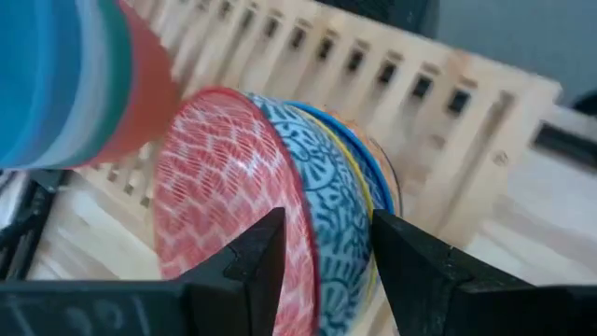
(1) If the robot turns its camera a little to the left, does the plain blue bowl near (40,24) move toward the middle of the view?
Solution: Yes
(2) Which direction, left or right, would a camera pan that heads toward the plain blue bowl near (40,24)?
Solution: Left
